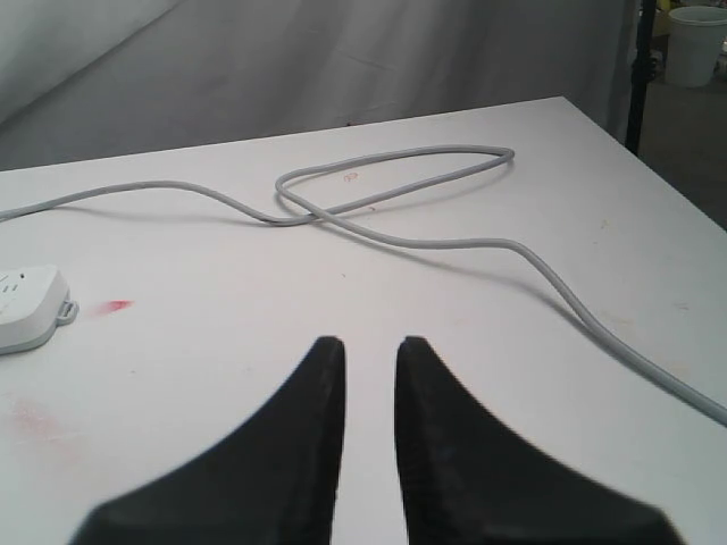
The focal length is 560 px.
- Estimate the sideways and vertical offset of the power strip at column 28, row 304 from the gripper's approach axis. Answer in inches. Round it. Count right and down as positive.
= (-9, 4)
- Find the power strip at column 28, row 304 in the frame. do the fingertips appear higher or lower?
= lower
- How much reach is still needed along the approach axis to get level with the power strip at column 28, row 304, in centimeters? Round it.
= 25
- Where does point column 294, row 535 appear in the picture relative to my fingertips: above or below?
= below
